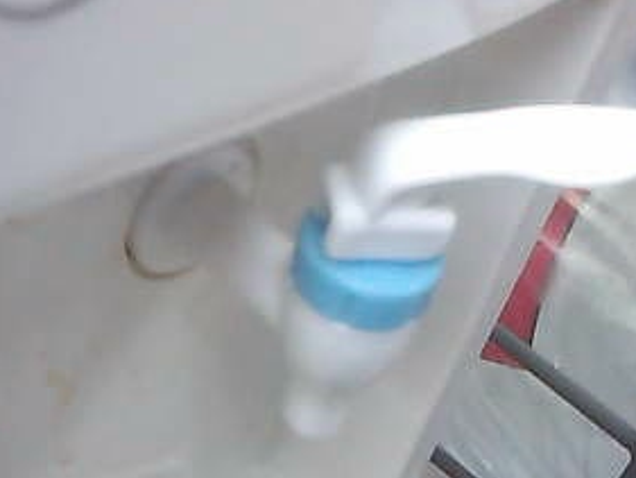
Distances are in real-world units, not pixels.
I'm wondering how far the spot at (x=616, y=300) is from the spot at (x=521, y=331). -> 5.1 centimeters
Where along the depth axis is the spot at (x=304, y=449), counting from the camera? -> 30.2 centimeters
Work out whether the spot at (x=453, y=322) or the spot at (x=616, y=300) is the more distant one. -> The spot at (x=616, y=300)
Give me the difference in range between the spot at (x=521, y=331) and the spot at (x=175, y=30), the first being farther. -> 43.3 centimeters
how far is it the spot at (x=3, y=325) to the spot at (x=304, y=449) -> 14.1 centimeters
How far off is the spot at (x=3, y=325) from whoever took this picture? -> 17.9 centimeters
